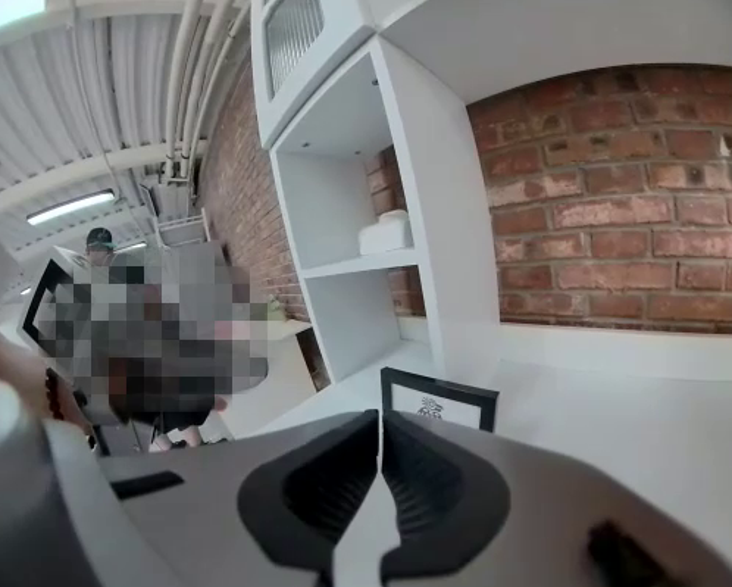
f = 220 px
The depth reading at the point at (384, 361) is 500 mm.
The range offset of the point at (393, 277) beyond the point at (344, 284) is 193 mm.
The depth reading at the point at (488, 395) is 189 mm.
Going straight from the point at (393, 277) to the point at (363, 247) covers 252 mm.
